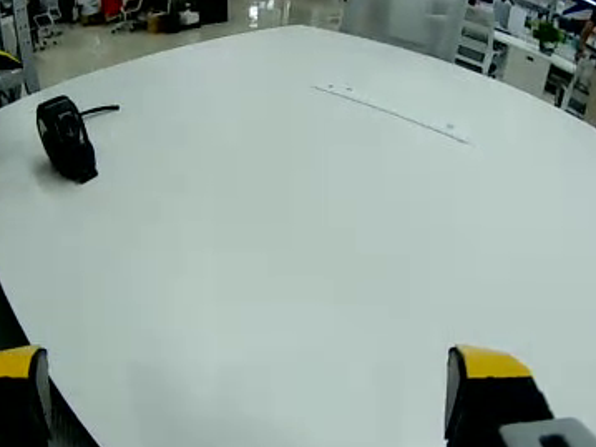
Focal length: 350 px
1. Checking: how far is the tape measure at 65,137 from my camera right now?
Approximately 0.315 meters
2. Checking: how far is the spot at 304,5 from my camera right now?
Approximately 4.708 meters
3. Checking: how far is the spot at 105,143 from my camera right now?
Approximately 0.410 meters
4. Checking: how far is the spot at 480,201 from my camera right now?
Approximately 0.397 meters
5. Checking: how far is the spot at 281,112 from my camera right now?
Approximately 0.525 meters
